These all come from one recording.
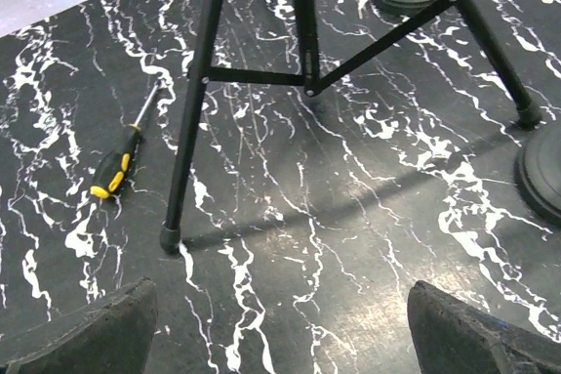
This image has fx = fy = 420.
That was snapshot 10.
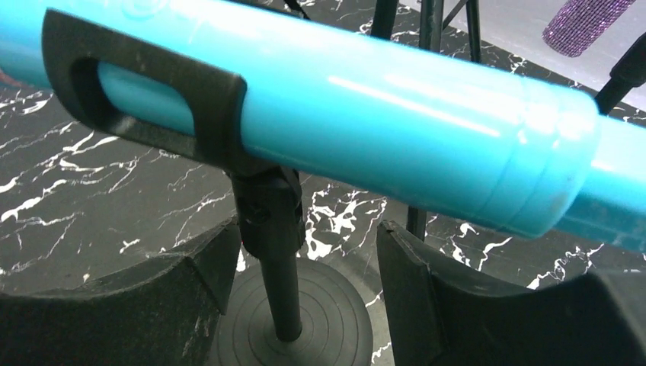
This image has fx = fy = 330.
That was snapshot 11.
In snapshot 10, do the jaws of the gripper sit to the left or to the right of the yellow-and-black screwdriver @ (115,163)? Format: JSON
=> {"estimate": "right"}
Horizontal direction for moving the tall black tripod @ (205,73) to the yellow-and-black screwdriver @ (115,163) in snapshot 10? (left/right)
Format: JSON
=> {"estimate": "left"}
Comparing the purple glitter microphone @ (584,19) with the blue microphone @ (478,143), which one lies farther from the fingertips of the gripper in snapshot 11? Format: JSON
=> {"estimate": "purple glitter microphone"}
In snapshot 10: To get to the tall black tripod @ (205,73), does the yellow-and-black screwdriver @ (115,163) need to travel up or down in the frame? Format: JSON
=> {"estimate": "up"}
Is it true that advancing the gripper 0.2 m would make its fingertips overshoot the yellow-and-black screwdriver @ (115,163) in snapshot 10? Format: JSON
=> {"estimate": false}
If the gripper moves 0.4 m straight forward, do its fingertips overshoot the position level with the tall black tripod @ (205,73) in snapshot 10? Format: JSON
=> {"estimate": true}
